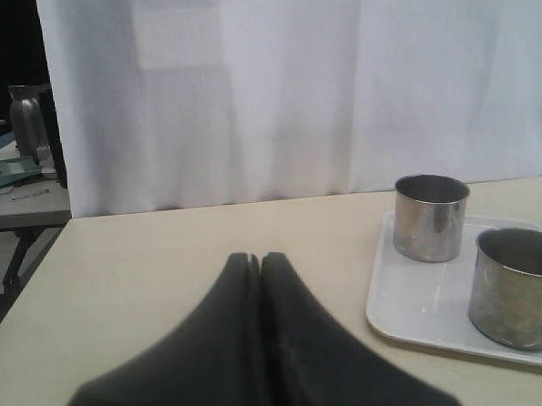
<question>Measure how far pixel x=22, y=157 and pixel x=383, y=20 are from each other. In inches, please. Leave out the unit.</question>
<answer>34</answer>
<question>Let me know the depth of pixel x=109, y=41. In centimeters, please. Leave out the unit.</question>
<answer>60</answer>
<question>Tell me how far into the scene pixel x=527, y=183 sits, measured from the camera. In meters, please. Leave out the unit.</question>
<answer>0.74</answer>
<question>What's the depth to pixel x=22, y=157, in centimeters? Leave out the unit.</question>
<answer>105</answer>
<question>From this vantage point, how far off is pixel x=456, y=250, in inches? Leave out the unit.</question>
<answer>22</answer>
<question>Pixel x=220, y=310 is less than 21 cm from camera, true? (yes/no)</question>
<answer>yes</answer>
